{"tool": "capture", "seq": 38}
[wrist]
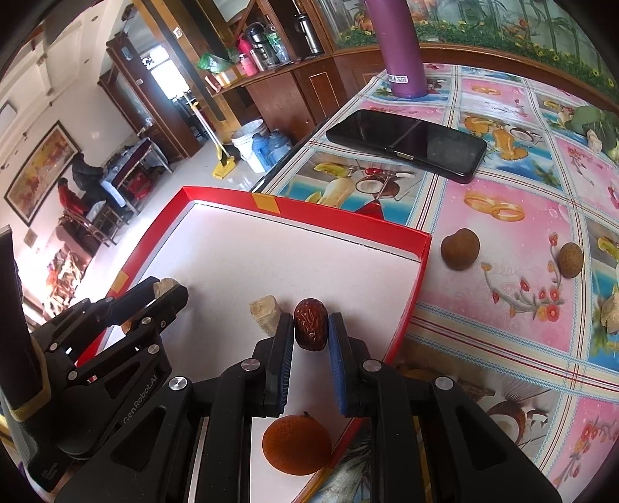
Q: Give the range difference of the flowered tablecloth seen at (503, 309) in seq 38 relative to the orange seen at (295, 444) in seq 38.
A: 24mm
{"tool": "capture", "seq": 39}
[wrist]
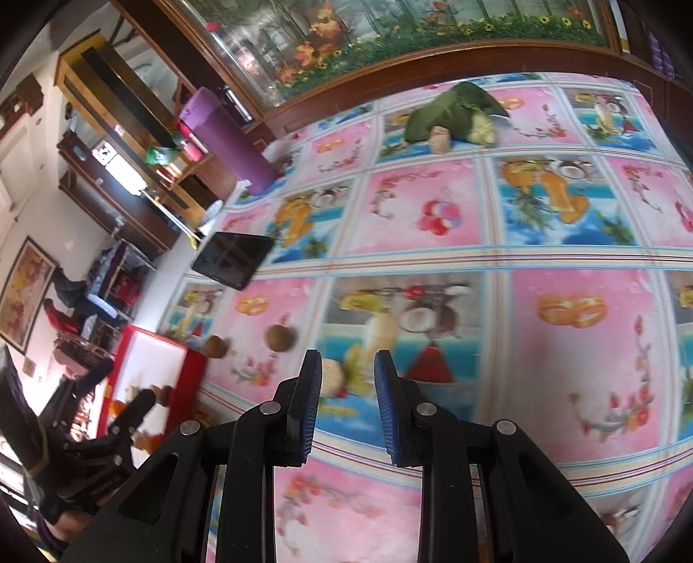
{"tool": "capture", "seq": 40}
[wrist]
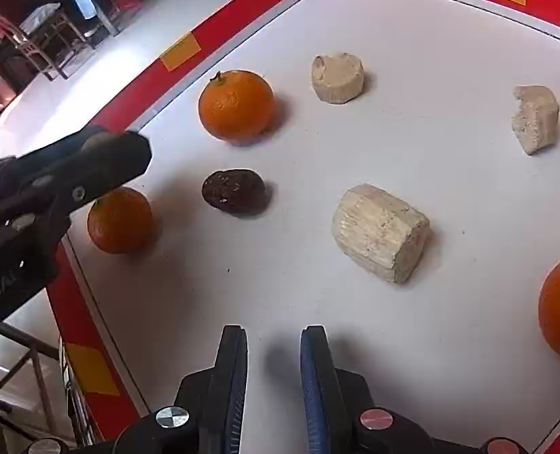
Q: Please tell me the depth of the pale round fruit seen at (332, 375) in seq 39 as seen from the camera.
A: 174mm
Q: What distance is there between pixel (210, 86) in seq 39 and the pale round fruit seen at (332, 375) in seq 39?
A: 1690mm
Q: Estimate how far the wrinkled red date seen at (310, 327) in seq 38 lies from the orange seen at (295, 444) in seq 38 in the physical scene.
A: 60mm
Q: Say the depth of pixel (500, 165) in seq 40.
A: 141mm
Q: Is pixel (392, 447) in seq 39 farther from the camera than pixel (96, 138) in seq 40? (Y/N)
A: N
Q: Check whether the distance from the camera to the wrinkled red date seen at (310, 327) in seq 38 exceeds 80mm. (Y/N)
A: Y
